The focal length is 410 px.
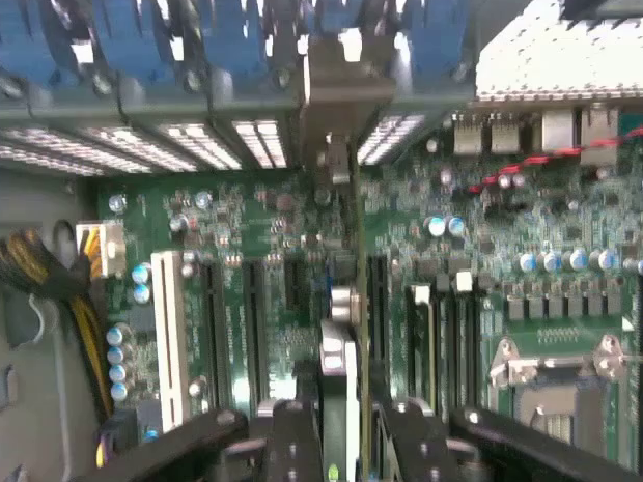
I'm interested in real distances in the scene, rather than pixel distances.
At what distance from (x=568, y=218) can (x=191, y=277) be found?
194 millimetres

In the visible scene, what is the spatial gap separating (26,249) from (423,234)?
0.17m

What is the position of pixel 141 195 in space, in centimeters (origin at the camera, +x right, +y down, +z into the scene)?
(-8.9, -2.2, 20.1)

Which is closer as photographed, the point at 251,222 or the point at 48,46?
the point at 48,46

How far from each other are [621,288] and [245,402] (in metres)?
0.20

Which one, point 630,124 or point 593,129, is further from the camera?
point 630,124

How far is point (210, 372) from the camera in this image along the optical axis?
20.3 centimetres

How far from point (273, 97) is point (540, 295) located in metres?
0.18

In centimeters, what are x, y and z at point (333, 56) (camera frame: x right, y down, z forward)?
(0.3, -4.2, 9.3)

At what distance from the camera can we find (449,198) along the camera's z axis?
207 millimetres

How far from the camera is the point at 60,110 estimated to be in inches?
3.67

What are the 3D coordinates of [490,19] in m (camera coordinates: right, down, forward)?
(0.040, -0.053, 0.098)

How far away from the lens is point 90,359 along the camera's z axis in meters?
0.19

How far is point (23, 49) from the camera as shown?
7.9 centimetres

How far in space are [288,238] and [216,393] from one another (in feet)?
0.28

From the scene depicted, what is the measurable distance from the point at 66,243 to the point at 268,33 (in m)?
0.15

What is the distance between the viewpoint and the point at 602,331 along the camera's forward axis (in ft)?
0.69

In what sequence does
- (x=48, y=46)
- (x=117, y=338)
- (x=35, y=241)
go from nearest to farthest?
(x=48, y=46)
(x=35, y=241)
(x=117, y=338)

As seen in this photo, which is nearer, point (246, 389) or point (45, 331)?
point (45, 331)

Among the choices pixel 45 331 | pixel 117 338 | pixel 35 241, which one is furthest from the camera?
pixel 117 338

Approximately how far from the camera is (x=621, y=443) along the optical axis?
0.703 ft

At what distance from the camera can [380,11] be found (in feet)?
0.29

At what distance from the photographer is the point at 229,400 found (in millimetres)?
205
